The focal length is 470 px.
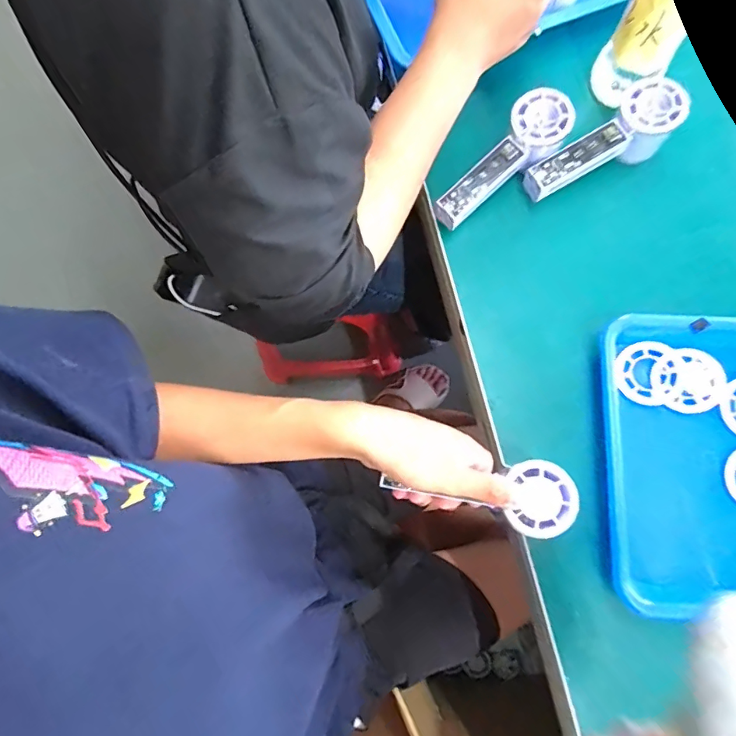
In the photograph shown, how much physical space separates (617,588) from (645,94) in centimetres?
44.2

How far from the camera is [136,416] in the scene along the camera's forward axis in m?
0.347

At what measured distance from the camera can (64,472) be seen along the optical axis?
0.222 meters

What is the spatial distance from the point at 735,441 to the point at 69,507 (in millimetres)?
502

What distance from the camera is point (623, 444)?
0.418m

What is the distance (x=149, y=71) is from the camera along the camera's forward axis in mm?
231

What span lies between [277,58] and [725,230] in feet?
1.555

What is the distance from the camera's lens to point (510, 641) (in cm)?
94.8

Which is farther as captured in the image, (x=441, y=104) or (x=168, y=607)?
(x=441, y=104)

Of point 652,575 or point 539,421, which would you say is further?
point 539,421

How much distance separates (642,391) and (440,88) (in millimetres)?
316

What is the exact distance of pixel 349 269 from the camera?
373 mm

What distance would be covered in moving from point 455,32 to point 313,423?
326mm

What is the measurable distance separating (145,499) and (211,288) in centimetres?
39.7

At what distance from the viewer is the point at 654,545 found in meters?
0.396

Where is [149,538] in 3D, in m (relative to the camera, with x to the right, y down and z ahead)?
(-0.119, 0.093, 0.254)

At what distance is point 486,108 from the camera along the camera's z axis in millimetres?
519

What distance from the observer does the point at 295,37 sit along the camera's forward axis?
0.784 feet

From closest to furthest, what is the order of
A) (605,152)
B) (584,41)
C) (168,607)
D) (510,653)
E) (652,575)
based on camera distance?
(168,607) < (652,575) < (605,152) < (584,41) < (510,653)

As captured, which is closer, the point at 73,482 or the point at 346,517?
the point at 73,482

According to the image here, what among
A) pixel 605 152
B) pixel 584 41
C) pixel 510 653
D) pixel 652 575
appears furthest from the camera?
pixel 510 653

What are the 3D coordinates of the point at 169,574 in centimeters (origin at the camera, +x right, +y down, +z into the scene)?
(-10.8, 11.3, 25.6)

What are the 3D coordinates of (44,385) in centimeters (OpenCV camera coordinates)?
(-18.5, 1.0, 26.7)
